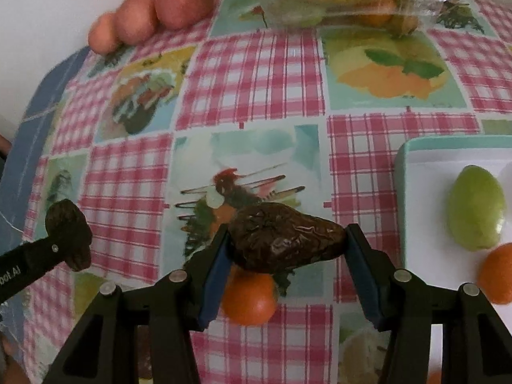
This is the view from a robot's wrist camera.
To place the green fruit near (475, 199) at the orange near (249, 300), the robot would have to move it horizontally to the left in the image.
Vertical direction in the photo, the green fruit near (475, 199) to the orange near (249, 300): down.
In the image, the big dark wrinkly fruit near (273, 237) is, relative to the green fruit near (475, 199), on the left.
